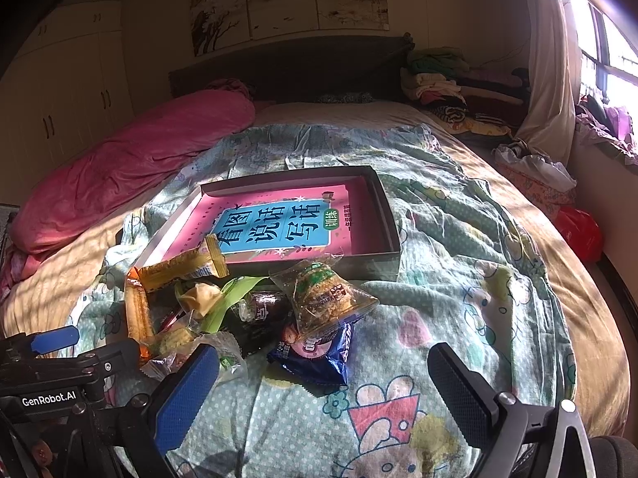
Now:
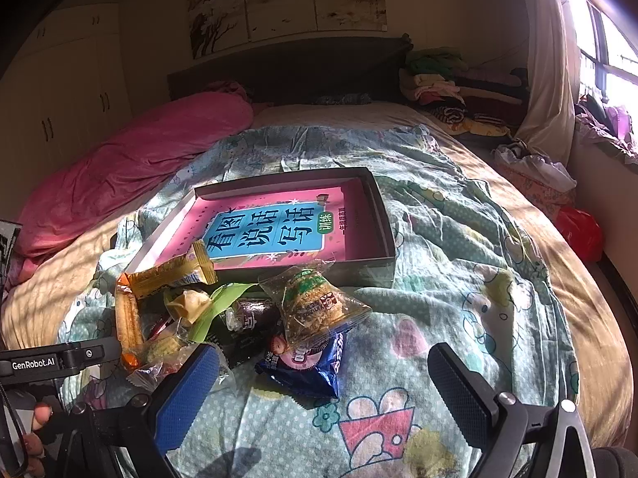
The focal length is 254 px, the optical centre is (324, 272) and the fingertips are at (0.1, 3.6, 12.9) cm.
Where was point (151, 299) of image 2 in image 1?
[161, 292]
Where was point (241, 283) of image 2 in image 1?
[251, 276]
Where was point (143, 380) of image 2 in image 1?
[157, 371]
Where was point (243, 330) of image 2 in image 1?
[256, 321]
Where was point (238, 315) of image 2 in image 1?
[251, 306]
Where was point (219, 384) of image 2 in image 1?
[231, 373]
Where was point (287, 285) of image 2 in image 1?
[298, 278]
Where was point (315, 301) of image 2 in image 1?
[325, 292]
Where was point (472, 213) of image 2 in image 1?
[472, 211]
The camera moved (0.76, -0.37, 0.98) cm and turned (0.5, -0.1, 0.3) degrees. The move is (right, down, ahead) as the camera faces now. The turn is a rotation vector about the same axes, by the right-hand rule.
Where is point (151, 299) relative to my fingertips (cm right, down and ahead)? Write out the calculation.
In image 1: (161, 292)
Lens distortion: too large to triangulate
Depth by eye ≈ 21.7 cm
Right of the camera ≈ -18.0 cm
Down from the camera ≈ 2.8 cm
From the fingertips = (right, down, depth) − fingertips = (-18.0, 2.8, 21.7) − (0.1, 3.6, 12.9) = (-18.1, -0.8, 8.8) cm
If I closed now, would that point be between the fingertips? no
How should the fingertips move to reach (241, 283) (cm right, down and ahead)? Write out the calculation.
In image 1: (251, 276)
Lens distortion: too large to triangulate
Depth by eye ≈ 22.1 cm
Right of the camera ≈ -7.6 cm
Down from the camera ≈ 1.0 cm
From the fingertips = (right, down, depth) − fingertips = (-7.6, 1.0, 22.1) − (0.1, 3.6, 12.9) = (-7.7, -2.6, 9.2) cm
If I closed now, would that point be between the fingertips? no
